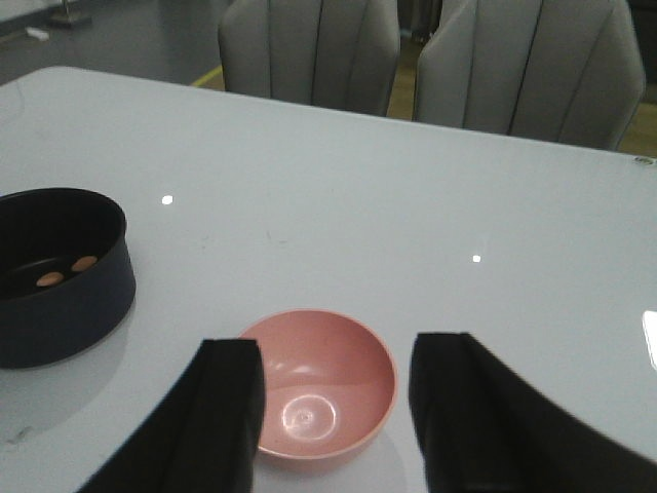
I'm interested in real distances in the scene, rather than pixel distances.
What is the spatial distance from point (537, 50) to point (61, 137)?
3.252ft

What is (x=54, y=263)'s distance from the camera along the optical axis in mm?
545

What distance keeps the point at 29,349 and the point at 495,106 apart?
1.096m

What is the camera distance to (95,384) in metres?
0.427

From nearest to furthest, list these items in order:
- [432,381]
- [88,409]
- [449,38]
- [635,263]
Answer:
[432,381] → [88,409] → [635,263] → [449,38]

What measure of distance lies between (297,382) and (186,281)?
7.34 inches

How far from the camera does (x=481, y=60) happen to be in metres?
1.169

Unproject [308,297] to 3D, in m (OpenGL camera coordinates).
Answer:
(-0.018, -0.065, -0.518)

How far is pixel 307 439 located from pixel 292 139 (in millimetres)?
531

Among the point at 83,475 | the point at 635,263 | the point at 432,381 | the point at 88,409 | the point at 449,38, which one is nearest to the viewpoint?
the point at 432,381

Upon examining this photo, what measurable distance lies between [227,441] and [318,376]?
0.351 m

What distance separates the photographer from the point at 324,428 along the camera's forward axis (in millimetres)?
386

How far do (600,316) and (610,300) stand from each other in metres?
0.032

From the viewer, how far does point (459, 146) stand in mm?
797

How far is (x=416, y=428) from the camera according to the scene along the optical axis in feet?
0.343

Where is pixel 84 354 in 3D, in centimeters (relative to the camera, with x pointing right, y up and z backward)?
(-21.4, -10.7, -45.2)

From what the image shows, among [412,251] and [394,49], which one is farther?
[394,49]

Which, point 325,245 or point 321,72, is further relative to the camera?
point 321,72

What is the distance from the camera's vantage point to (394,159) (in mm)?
761

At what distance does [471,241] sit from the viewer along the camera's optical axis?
1.969 feet

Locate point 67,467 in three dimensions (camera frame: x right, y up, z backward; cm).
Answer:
(-18.8, -16.9, -37.0)

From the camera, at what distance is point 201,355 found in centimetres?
10.3

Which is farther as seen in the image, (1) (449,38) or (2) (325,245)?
(1) (449,38)
